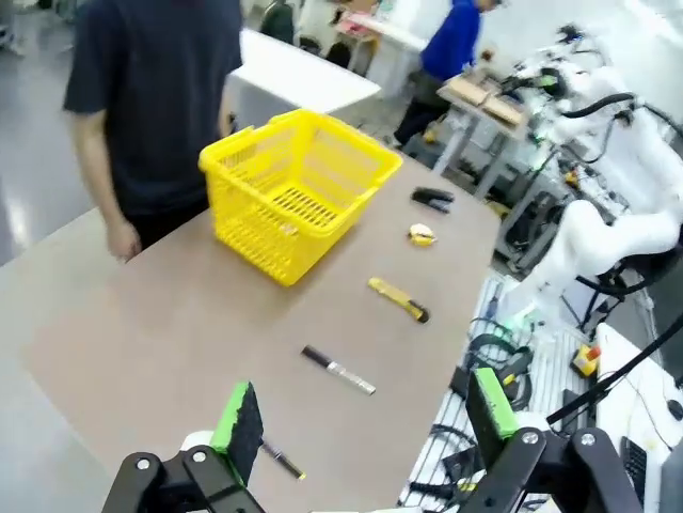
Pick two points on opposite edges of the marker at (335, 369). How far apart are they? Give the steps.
True size ~ 13.7 cm
Opposite edges: (303, 348), (372, 393)
Size in the image = sqrt((372 - 303)**2 + (393 - 348)**2) = 82 px
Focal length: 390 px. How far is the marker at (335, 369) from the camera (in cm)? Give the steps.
Distance from the camera = focal length * true size / size in the image = 390 * 13.7 / 82 = 65.2 cm
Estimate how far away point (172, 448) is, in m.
0.452
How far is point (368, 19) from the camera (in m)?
3.592
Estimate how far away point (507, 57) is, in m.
3.843
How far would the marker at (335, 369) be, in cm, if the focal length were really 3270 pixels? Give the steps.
Distance from the camera = focal length * true size / size in the image = 3270 * 13.7 / 82 = 546.3 cm
